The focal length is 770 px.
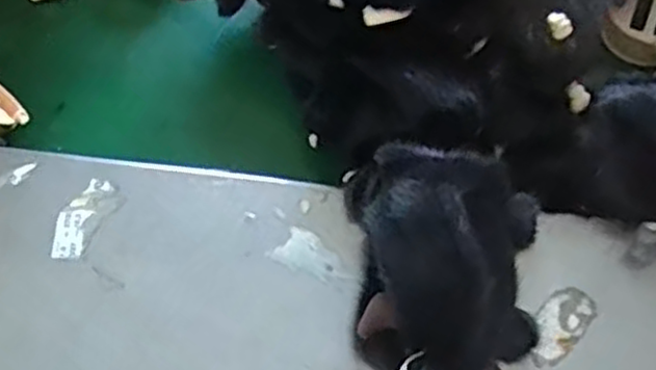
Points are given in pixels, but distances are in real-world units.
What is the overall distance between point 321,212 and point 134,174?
10.1cm

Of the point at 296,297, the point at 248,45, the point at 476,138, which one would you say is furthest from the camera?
the point at 248,45

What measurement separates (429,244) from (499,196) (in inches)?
2.12

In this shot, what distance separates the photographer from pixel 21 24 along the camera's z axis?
47.9 cm

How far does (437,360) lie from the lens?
329 mm

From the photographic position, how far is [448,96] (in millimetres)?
382

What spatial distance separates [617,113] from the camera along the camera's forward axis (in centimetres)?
38.6

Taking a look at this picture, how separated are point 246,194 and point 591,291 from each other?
0.578 ft

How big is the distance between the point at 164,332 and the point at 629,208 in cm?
23.4

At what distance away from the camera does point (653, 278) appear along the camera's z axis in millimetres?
388

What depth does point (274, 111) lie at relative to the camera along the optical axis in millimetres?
486

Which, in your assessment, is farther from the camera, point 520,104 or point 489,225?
point 520,104

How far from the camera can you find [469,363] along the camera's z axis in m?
0.332

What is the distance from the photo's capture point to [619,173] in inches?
15.27

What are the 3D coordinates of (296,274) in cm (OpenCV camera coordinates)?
(-1.5, 4.4, 37.9)

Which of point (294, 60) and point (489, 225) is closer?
point (489, 225)

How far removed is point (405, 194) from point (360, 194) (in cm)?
3.5

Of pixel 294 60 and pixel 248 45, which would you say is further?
pixel 248 45

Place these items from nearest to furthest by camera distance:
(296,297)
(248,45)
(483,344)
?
(483,344)
(296,297)
(248,45)

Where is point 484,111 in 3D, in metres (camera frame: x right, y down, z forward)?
(0.079, -0.037, 0.402)

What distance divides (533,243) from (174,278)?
0.179m

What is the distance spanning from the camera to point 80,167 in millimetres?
404

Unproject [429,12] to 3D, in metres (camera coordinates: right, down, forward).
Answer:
(0.051, -0.087, 0.402)
